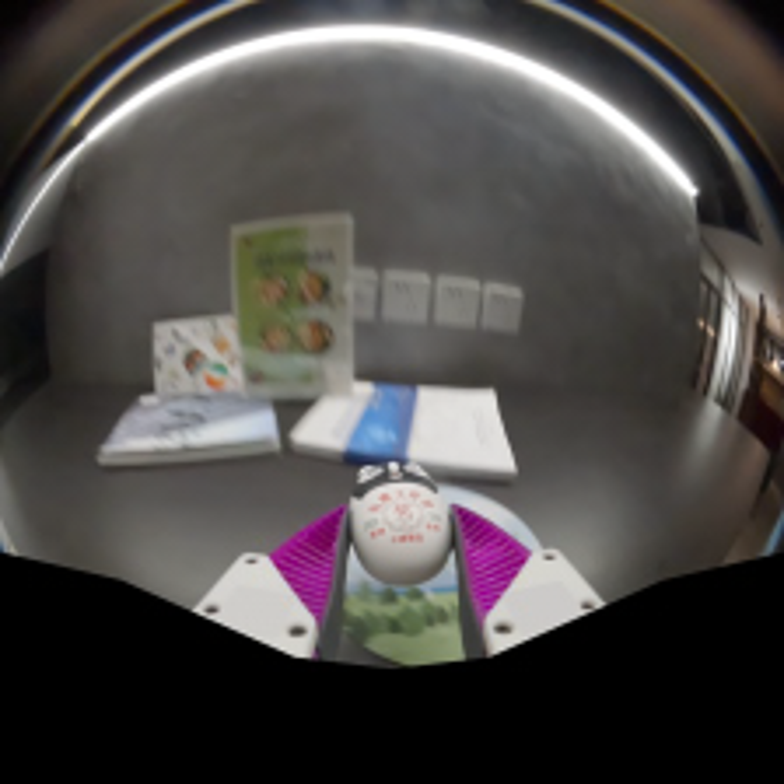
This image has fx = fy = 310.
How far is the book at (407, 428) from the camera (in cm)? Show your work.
True span ≈ 30.9 cm
Endpoints: (299, 422), (505, 435)
Span in pixels = √((505 − 299)² + (435 − 422)²) = 206 px
Distance from the camera = focal length × true span ÷ span in pixels = 310 × 30.9 ÷ 206 = 46.5 cm
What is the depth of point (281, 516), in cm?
28.9
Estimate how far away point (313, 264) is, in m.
0.462
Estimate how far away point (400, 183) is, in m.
0.491
